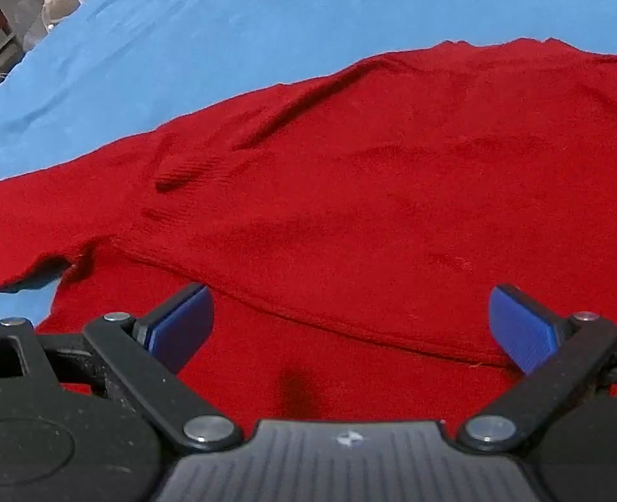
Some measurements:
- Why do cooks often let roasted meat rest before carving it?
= Resting helps the meat keep more of its juices when it is cut.
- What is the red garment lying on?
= A light blue cloth
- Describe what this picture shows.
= A black gripper with blue finger pads is positioned over a red knit garment spread out on a light blue cloth.
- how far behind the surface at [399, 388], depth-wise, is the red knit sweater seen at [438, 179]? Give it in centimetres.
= 5.5
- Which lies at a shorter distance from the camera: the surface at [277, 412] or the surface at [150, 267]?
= surface at [277, 412]
